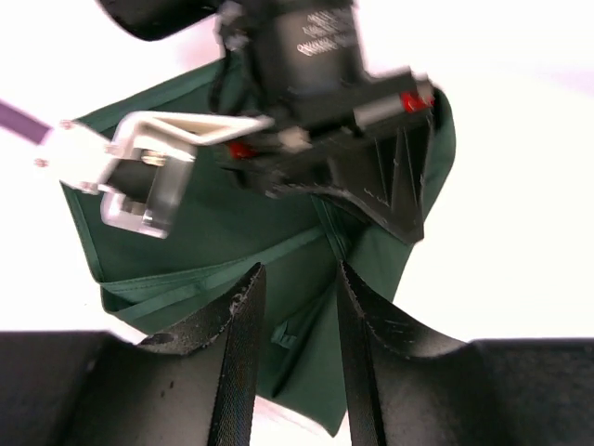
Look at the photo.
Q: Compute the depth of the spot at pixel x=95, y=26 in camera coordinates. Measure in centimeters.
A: About 33.1 centimeters from the camera.
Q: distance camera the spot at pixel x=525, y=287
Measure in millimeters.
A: Looks like 224 millimeters.
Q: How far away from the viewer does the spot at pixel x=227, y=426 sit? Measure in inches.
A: Looks like 2.9 inches.
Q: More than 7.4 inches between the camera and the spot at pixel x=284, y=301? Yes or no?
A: Yes
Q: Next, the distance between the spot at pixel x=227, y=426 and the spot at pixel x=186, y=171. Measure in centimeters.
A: 9.8 centimeters or so.
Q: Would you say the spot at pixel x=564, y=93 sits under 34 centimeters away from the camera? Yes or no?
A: Yes
